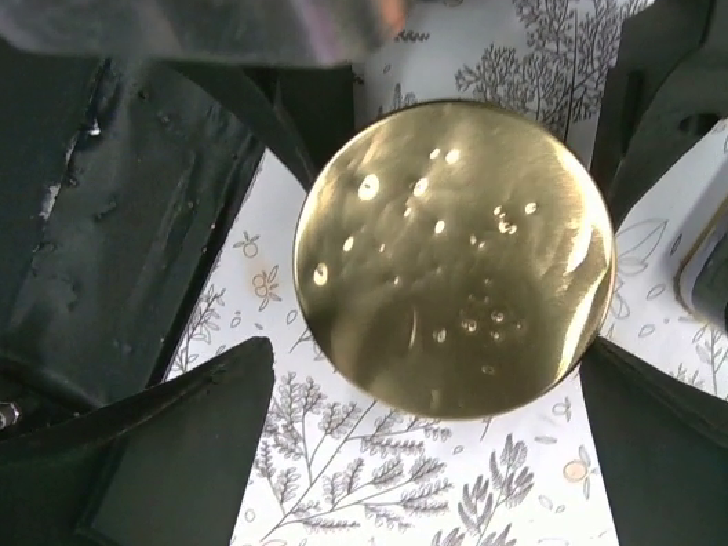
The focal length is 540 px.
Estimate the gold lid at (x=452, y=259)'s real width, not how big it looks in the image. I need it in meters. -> 0.079
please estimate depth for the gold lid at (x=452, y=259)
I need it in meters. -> 0.136
